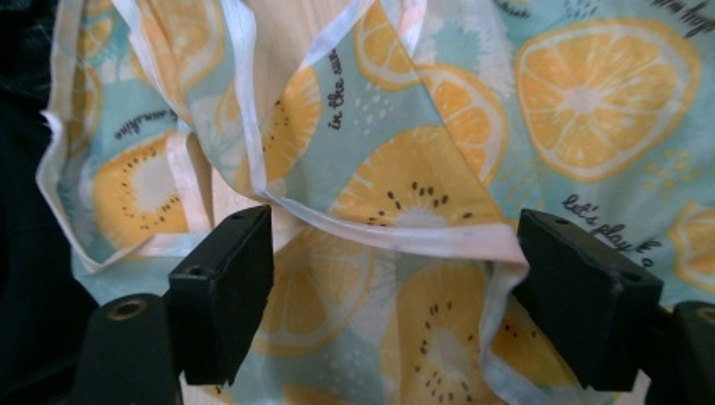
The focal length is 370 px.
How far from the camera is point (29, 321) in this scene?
149mm

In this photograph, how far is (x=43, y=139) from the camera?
6.82 inches

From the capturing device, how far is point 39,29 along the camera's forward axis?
0.206 metres

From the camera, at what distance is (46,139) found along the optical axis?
174 mm
